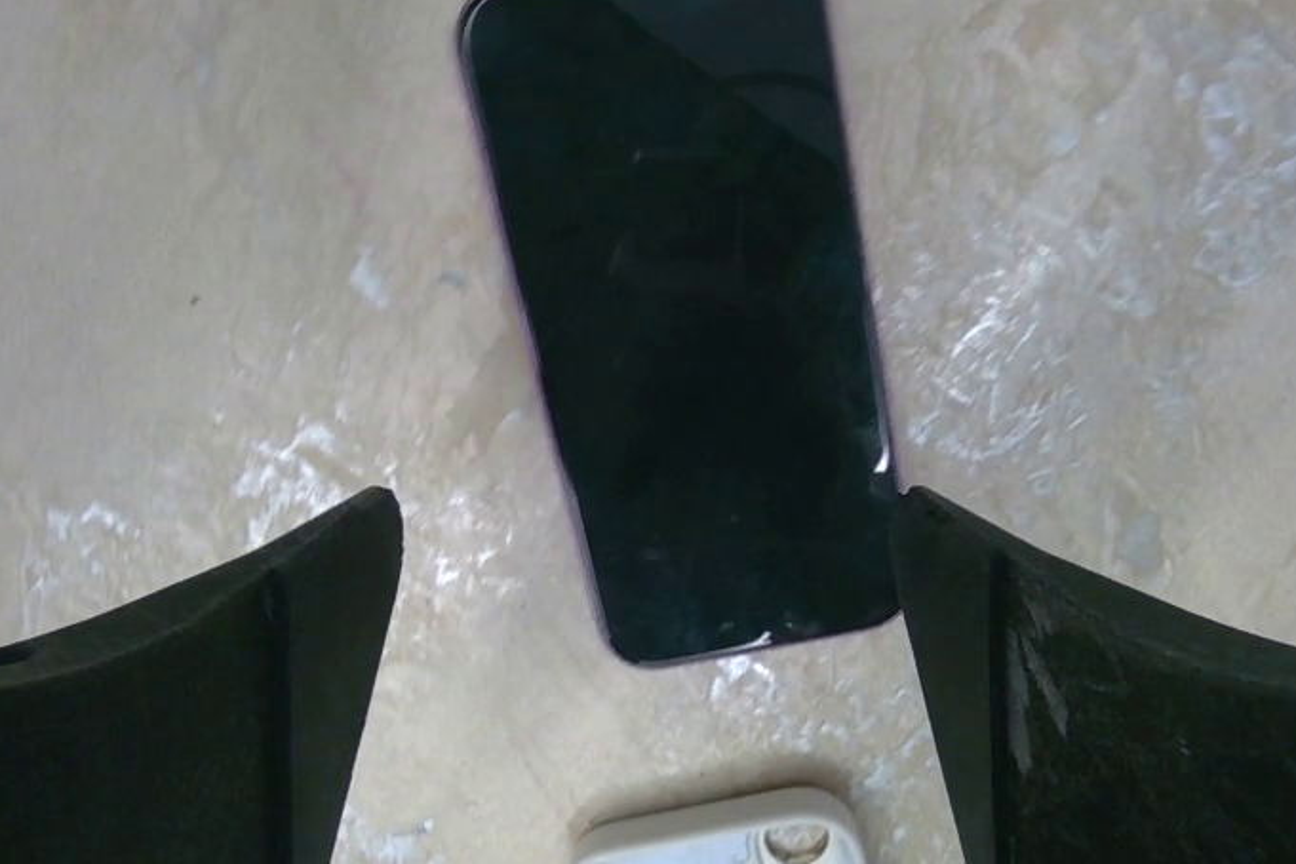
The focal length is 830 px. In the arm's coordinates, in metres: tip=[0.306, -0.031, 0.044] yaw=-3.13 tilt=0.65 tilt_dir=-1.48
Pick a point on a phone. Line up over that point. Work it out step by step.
Phone: at (689, 314)
Going straight down, the gripper lands at: (655, 456)
Error right in the image ≈ 0.006 m
Error up in the image ≈ 0.031 m
Image right, in the arm's axes = (cos(yaw), sin(yaw)) = (cos(-3.13), sin(-3.13)) = (-1.000, -0.012)
Image up, in the arm's axes = (-sin(yaw), cos(yaw)) = (0.012, -1.000)
Move = error right × image right + error up × image up = 0.006 × (-1.000, -0.012) + 0.031 × (0.012, -1.000) = (-0.006, -0.031) m
Target = tip + move = (0.306, -0.031) + (-0.006, -0.031) = (0.300, -0.062) m
Distance to move = √((-0.006)² + (-0.031)²) = 0.032 m
Lined up already (within 0.02 m)? 0.032 ≥ 0.02, so no
